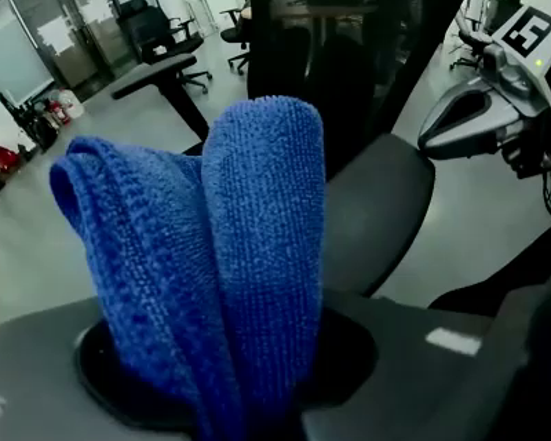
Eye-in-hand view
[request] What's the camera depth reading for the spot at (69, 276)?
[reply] 0.92 m.
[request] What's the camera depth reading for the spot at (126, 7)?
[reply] 1.00 m.
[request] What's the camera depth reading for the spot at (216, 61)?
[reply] 2.23 m.
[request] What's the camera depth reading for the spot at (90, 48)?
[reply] 1.70 m.
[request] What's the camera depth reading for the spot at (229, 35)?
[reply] 1.62 m.
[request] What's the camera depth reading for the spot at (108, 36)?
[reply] 1.83 m.
